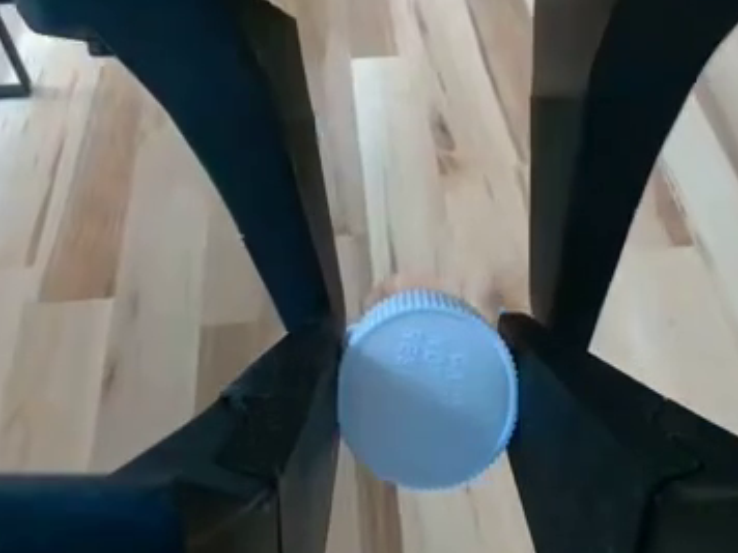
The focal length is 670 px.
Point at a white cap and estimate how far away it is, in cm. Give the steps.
Position in the image: (428, 380)
Endpoints: (428, 290), (428, 487)
Size in the image = 487 − 290 = 197 px
Real size ≈ 2.7 cm
Distance = focal length × real size / size in the image = 670 × 2.7 / 197 = 9.2 cm
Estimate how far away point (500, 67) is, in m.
0.445
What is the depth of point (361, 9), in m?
0.478
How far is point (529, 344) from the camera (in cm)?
9.1
